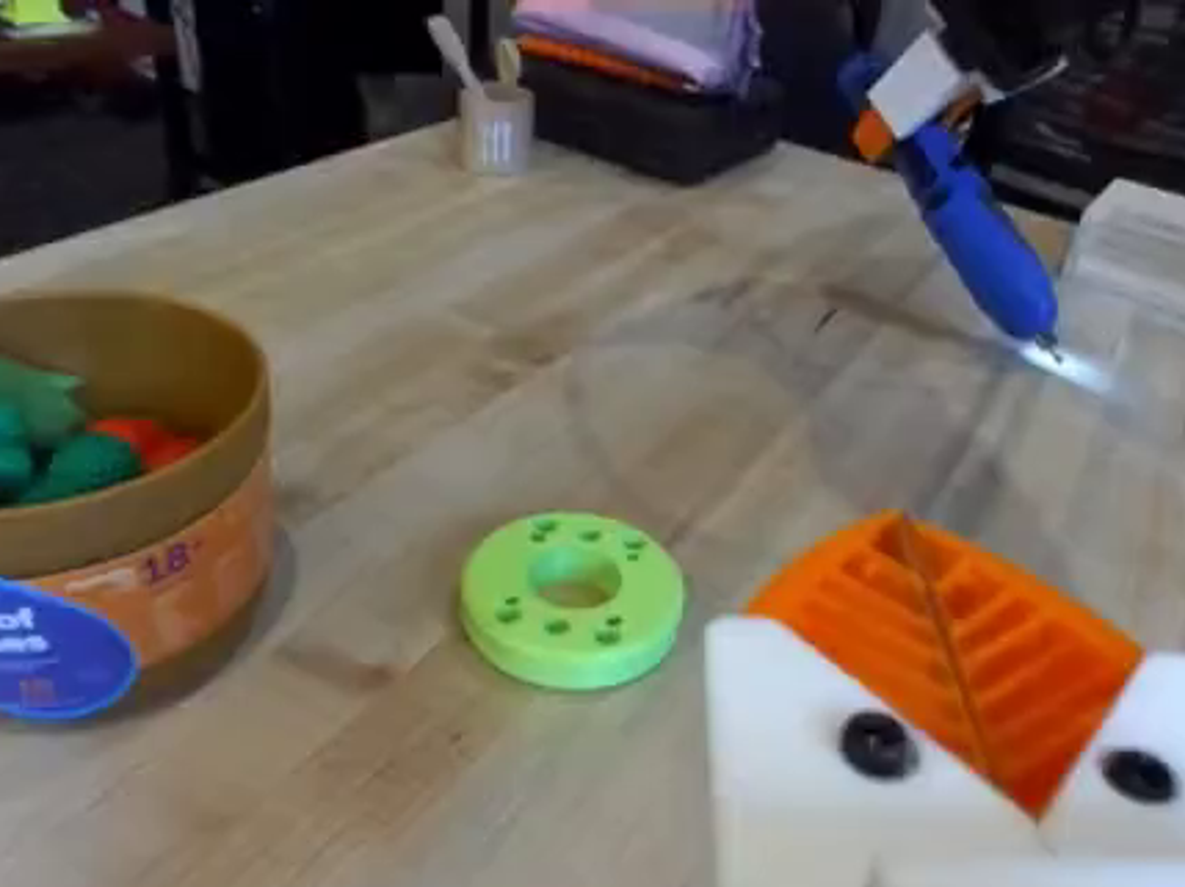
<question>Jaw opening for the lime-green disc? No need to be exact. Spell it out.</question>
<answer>Eighty-five millimetres</answer>
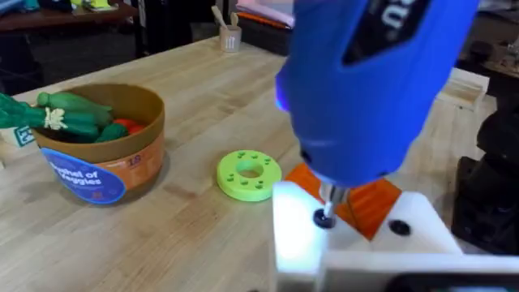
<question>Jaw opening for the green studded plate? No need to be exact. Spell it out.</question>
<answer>Eighty-six millimetres</answer>
